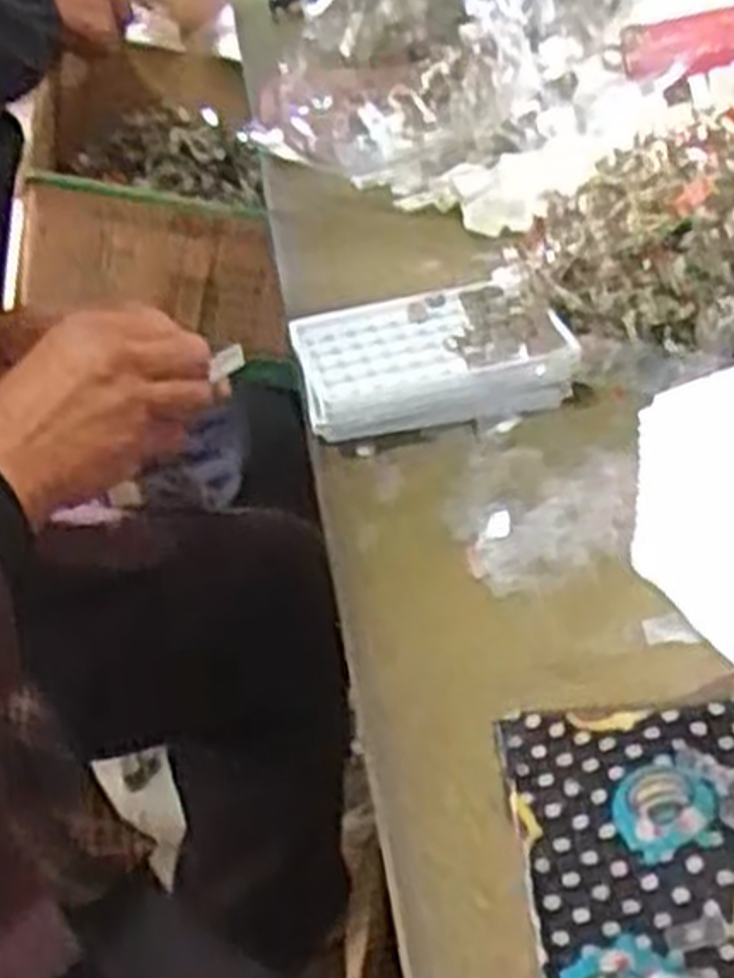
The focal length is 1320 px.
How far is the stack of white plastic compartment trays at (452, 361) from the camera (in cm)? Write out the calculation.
Edges: (302, 390), (576, 337)
Real size ≈ 14.3 cm
Size in the image = √((576 - 302)² + (390 - 337)²) = 279 px
Distance from the camera = focal length × real size / size in the image = 1320 × 14.3 / 279 = 67.7 cm
